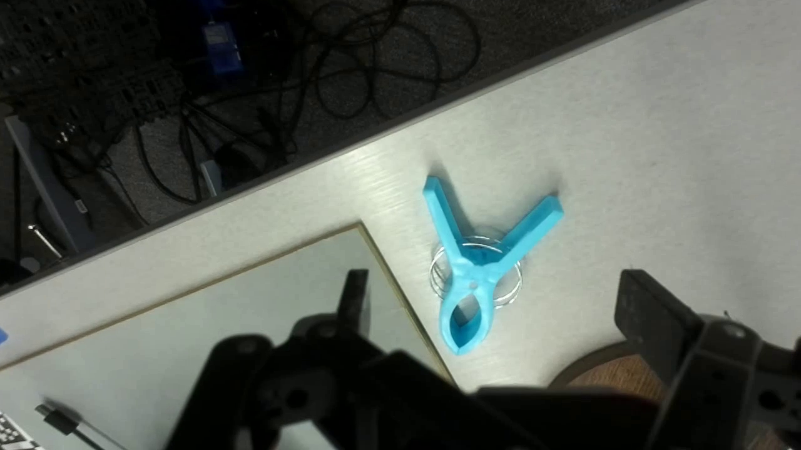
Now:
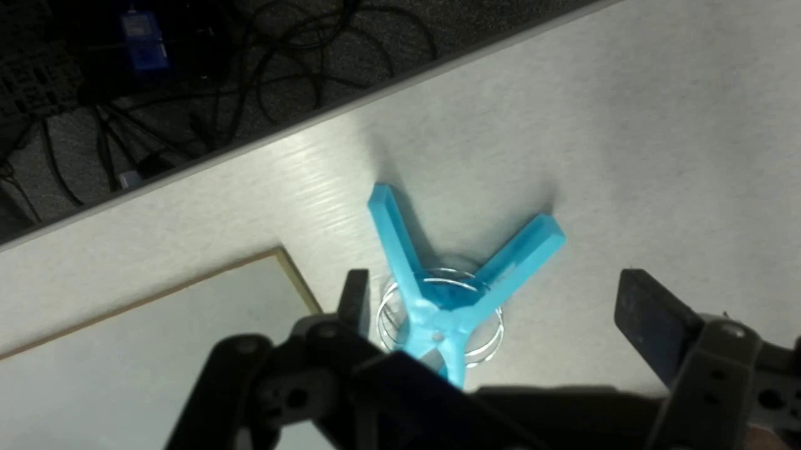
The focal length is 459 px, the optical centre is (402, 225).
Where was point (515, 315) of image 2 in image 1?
[531, 271]
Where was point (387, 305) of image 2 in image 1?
[436, 263]
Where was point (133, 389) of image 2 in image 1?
[255, 325]
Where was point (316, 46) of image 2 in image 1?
[368, 41]
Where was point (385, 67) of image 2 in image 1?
[431, 58]
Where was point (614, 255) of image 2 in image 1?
[607, 226]
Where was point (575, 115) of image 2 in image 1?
[571, 124]
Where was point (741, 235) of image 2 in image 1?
[705, 209]
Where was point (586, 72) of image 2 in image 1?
[578, 94]
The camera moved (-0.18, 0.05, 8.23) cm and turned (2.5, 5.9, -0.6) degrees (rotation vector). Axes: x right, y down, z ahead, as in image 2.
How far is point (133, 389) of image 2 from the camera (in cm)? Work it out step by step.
Same point in image 1: (255, 325)
Lens distortion: small
With the camera's turn undone = (255, 325) rotated by (-2.5, -5.9, 0.6) degrees = (198, 349)
Shift in x = 198 - 133 = 65 px
Pixels from centre = 198 - 402 = -204 px
Depth = (focal length * move right - pixels from centre * move ahead) / shift = (459 * (-0.18) - (-204) * 8.23) / 65 = (-82.62 - (-1678.92)) / 65 = 1596.3 / 65 = 24.6 cm
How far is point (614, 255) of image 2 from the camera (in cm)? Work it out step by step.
Same point in image 1: (607, 226)
Lens distortion: small
With the camera's turn undone = (607, 226) rotated by (-2.5, -5.9, 0.6) degrees = (553, 247)
Shift in x = 553 - 614 = -61 px
Pixels from centre = 553 - 402 = 151 px
Depth = (focal length * move right - pixels from centre * move ahead) / shift = (459 * (-0.18) - 151 * 8.23) / (-61) = (-82.62 - 1242.73) / (-61) = -1325.35 / (-61) = 21.7 cm
